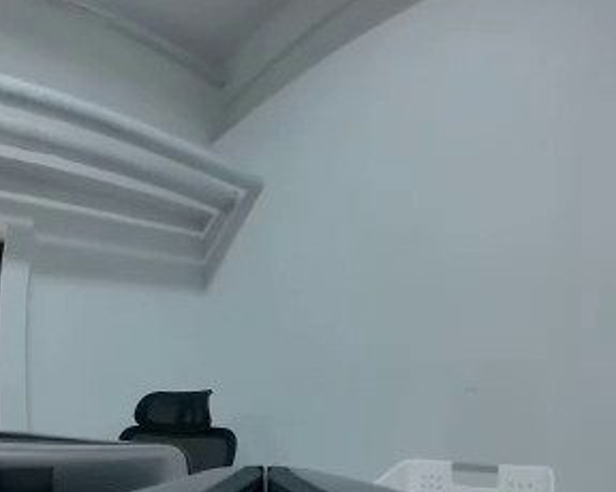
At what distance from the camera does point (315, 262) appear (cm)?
132.4 centimeters
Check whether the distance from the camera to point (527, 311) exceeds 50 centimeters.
yep
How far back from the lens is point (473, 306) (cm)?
93.8 centimeters
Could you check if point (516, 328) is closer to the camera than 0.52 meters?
nope
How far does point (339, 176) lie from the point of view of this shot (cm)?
135.2 centimeters
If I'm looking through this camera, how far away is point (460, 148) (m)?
1.076 meters
